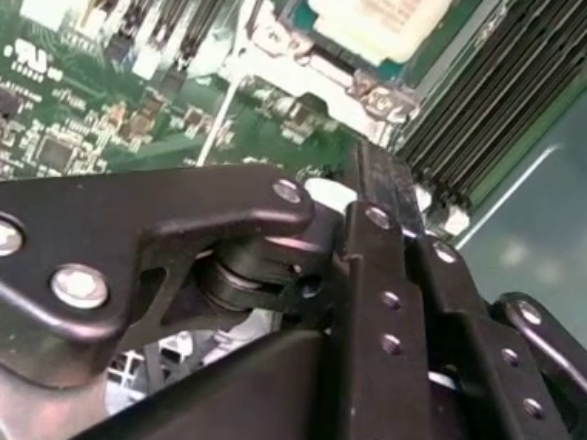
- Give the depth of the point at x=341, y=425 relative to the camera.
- around 6.5 cm
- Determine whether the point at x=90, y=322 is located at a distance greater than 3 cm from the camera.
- yep
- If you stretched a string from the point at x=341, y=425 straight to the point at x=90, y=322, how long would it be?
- around 3.0 cm
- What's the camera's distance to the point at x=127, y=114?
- around 23.6 cm
